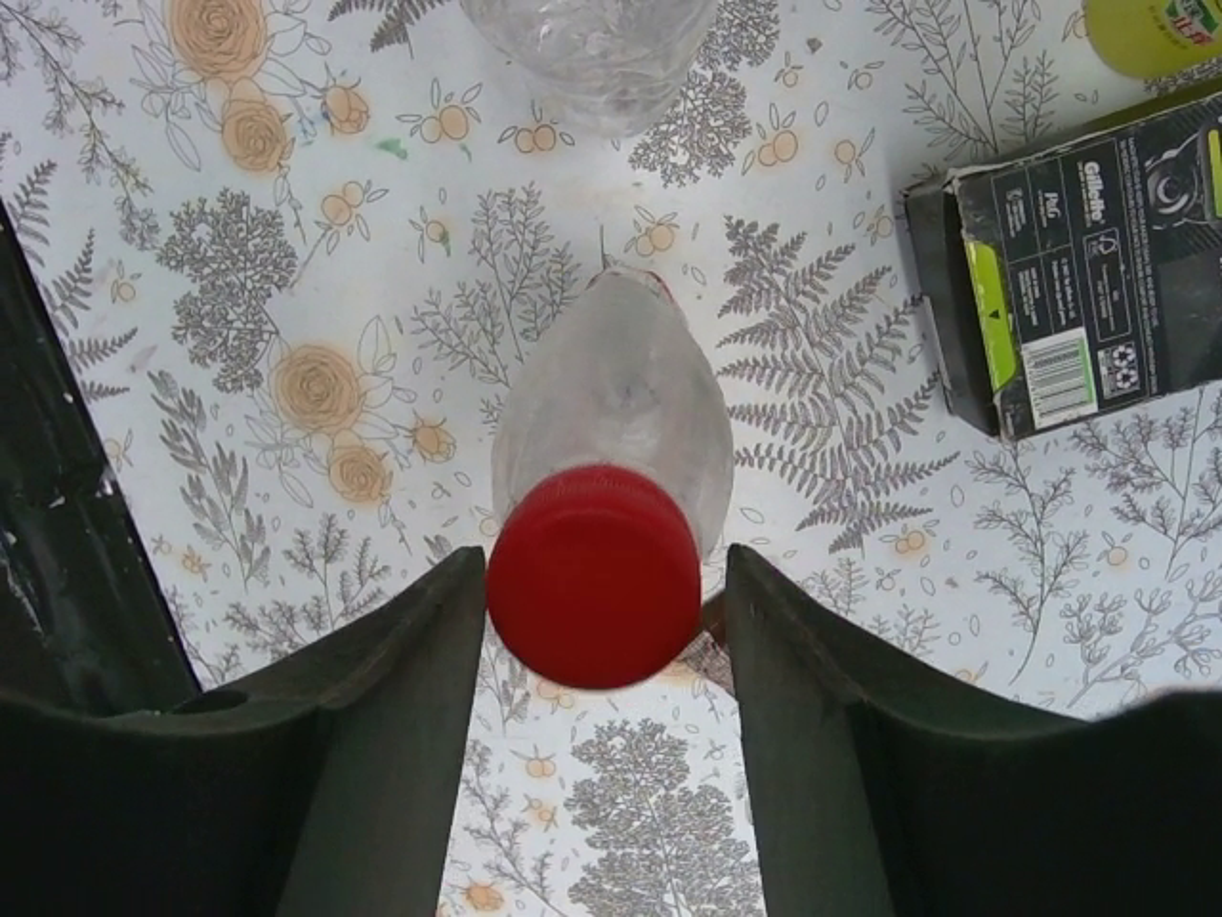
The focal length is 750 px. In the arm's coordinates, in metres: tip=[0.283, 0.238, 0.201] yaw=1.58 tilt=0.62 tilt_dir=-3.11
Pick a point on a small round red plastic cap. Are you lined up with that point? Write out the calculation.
Small round red plastic cap: pixel (596, 558)
Where the gripper would land if it went straight down: (604, 563)
Error right in the image ~ 0.000 m
Error up in the image ~ 0.012 m
Image right, in the arm's axes = (cos(yaw), sin(yaw)) = (cos(1.58), sin(1.58)) = (-0.009, 1.000)
Image up, in the arm's axes = (-sin(yaw), cos(yaw)) = (-1.000, -0.009)
Move = error right * image right + error up * image up = 0.000 * (-0.009, 1.000) + 0.012 * (-1.000, -0.009) = (-0.012, 0.000) m
Target = tip + move = (0.283, 0.238) + (-0.012, 0.000) = (0.271, 0.238) m
Length of the move = sqrt((-0.012)**2 + 0.000**2) = 0.012 m
Lined up (within 0.02 m)? 0.012 < 0.02, so yes
